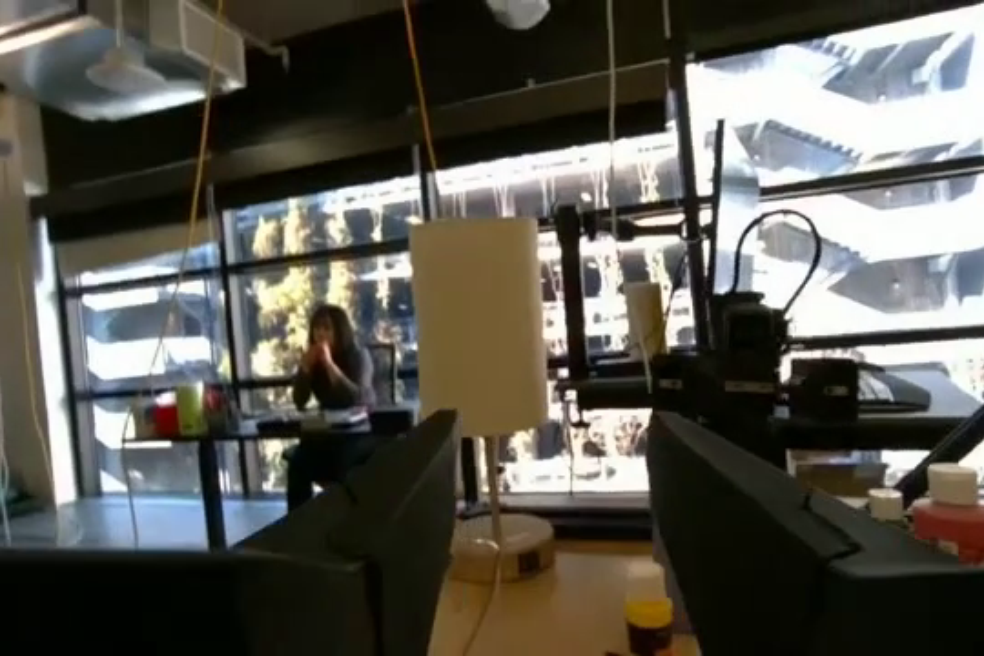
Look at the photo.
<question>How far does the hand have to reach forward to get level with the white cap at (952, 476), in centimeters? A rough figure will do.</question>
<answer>25 centimetres</answer>
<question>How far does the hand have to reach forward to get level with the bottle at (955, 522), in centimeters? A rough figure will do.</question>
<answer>23 centimetres</answer>
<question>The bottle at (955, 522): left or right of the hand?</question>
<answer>Right</answer>
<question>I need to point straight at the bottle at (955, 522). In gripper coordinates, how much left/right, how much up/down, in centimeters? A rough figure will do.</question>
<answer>Right: 30 centimetres, down: 20 centimetres</answer>
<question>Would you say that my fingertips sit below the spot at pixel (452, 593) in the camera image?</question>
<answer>No</answer>
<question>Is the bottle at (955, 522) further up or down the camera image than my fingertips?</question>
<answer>Down</answer>
